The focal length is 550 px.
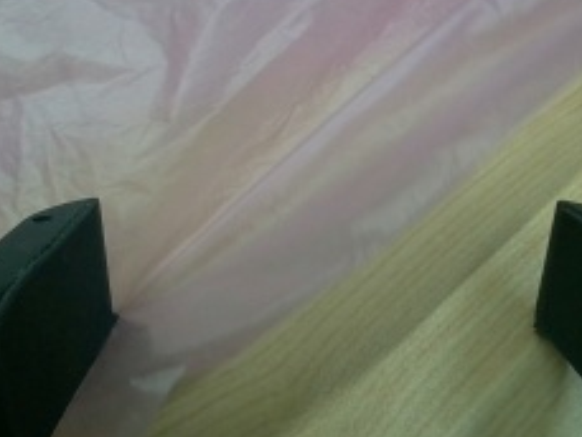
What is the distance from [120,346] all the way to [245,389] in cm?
2.4

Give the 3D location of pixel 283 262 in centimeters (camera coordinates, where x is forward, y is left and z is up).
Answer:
(11.1, 0.2, -0.9)

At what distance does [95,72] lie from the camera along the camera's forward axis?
0.131 metres

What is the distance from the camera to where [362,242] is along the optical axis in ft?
0.371

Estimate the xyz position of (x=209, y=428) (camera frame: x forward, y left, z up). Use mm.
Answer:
(96, 14, -37)

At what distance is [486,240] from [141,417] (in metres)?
0.075

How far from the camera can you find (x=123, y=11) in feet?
0.462

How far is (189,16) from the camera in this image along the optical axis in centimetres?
14.0

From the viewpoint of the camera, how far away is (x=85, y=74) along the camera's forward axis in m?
0.130

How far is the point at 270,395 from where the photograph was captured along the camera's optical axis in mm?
99

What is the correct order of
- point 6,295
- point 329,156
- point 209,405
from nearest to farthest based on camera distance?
point 6,295
point 209,405
point 329,156

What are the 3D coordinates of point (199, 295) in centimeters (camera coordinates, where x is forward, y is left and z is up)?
(10.7, 1.8, -1.5)

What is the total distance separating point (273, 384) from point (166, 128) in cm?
6.2

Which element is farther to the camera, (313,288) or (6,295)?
(313,288)

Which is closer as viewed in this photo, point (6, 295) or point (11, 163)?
point (6, 295)

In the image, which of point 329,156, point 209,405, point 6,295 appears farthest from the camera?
point 329,156

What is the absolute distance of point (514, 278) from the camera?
11.0cm

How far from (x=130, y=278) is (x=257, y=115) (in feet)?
0.153

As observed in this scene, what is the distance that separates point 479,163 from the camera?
0.401 feet

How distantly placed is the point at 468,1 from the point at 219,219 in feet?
0.292

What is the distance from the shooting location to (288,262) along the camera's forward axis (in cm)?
11.1

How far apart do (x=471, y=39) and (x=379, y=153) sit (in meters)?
0.043
